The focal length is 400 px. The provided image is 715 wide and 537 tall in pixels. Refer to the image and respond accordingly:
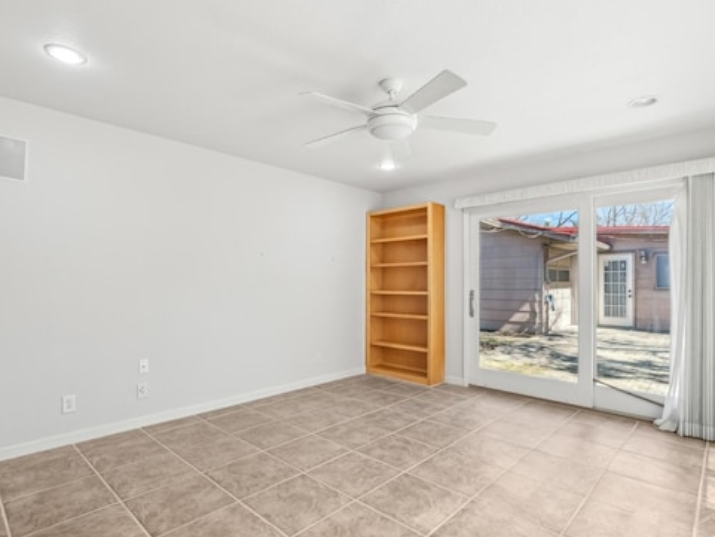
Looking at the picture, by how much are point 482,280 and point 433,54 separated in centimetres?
301

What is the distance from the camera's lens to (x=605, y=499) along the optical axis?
88.3 inches

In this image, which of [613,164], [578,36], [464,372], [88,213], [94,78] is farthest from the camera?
[464,372]

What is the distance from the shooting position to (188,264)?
11.9ft

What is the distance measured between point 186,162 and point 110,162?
0.62 m

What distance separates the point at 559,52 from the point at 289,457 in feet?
9.82

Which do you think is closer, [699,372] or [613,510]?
[613,510]

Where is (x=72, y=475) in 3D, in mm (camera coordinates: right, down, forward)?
(-1784, 1291, 2445)

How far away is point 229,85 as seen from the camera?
255 cm

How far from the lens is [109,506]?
6.95 feet

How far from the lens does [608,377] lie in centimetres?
374

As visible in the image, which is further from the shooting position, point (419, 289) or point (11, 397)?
point (419, 289)

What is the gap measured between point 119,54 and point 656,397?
4.74 metres

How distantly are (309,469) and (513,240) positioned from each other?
10.6ft

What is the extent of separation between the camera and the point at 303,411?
3.71 metres

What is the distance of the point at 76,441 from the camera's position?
294cm

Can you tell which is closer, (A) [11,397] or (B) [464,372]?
(A) [11,397]

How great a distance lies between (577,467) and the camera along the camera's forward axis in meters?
2.62

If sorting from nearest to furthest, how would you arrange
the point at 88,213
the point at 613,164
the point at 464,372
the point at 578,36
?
the point at 578,36
the point at 88,213
the point at 613,164
the point at 464,372

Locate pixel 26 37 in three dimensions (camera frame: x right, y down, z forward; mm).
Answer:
(-1733, -1203, 2058)

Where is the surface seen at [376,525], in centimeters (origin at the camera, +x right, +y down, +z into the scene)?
(10, 128, 197)

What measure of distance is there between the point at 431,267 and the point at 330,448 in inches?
98.6

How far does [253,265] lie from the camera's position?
4138 millimetres
